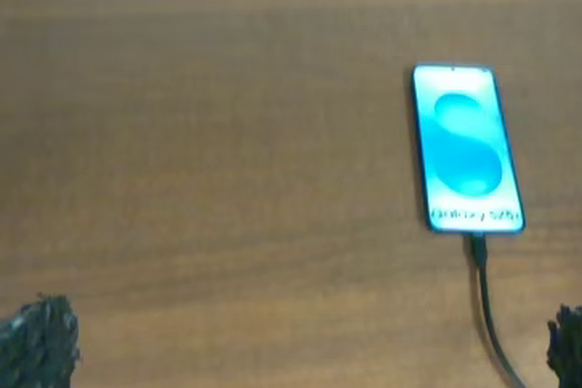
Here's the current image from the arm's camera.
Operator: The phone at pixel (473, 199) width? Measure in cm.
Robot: about 7.7 cm
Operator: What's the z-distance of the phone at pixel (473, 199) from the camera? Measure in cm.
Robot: about 40.3 cm
